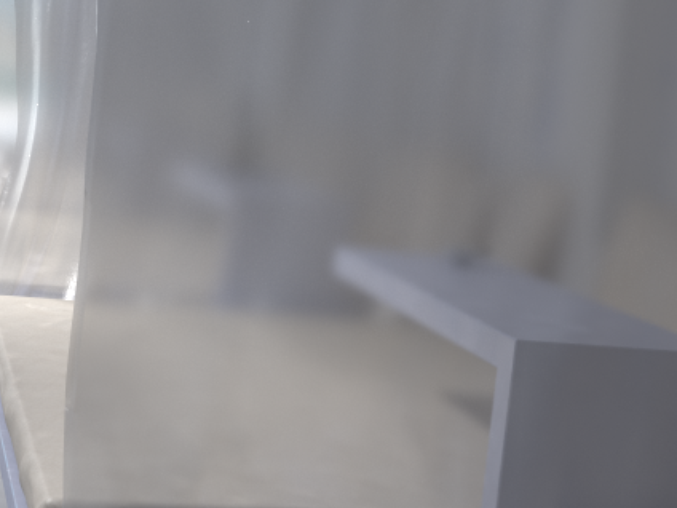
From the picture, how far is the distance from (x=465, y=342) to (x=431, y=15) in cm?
56

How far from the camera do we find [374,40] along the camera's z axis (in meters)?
2.35

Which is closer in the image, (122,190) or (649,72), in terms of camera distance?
(122,190)

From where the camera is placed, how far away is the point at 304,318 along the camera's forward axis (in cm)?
235

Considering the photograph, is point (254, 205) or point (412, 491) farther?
point (412, 491)

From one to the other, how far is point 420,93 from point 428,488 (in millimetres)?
667

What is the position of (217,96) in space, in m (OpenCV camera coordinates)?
(-0.19, -0.25, 2.27)

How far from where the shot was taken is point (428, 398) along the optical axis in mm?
2472

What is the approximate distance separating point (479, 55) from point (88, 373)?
2.74ft

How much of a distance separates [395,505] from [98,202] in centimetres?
73

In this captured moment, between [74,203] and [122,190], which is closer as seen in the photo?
[122,190]

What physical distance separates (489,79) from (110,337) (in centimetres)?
77

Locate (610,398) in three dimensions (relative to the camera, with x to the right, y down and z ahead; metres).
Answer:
(0.47, 0.25, 2.57)

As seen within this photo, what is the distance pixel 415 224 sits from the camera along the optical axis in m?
2.41

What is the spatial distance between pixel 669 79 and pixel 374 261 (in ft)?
2.01

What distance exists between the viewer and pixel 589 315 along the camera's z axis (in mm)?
2505

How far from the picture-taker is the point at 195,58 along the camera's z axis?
7.38 ft

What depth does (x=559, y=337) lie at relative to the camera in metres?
2.51

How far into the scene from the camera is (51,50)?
4.30 meters

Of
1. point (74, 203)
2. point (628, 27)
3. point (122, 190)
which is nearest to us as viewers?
point (122, 190)

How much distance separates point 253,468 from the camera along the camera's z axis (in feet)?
7.88

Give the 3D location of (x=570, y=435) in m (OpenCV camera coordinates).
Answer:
(0.39, 0.31, 2.54)

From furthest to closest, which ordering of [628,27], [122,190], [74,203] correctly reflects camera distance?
[74,203] > [628,27] > [122,190]
